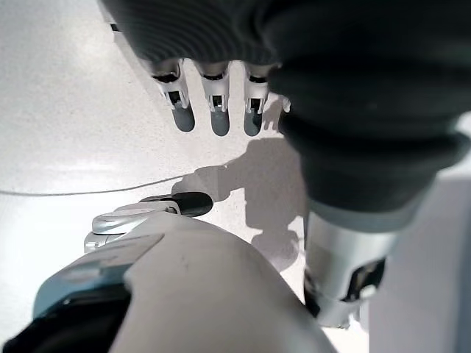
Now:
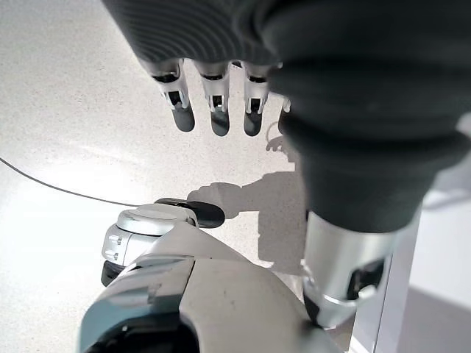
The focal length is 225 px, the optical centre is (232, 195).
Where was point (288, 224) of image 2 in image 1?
[276, 192]
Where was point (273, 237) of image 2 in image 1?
[264, 208]
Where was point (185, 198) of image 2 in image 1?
[168, 192]
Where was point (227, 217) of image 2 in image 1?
[215, 200]
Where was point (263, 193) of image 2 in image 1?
[244, 168]
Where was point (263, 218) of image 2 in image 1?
[251, 192]
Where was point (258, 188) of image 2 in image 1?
[238, 164]
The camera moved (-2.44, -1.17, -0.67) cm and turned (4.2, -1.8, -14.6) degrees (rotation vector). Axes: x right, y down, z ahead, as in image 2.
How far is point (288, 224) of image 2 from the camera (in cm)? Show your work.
Match in image 1: (276, 192)
Lens distortion: small
Without the rotation = (276, 192) rotated by (-4.2, 1.8, 14.6) degrees = (281, 221)
Parallax in x = 281 - 288 = -7 px, too small to triangulate
Estimated depth: about 71.5 cm
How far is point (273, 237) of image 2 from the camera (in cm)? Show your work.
Match in image 1: (264, 208)
Lens distortion: small
Without the rotation = (264, 208) rotated by (-4.2, 1.8, 14.6) degrees = (265, 233)
Parallax in x = 265 - 273 = -8 px, too small to triangulate
Estimated depth: about 71.1 cm
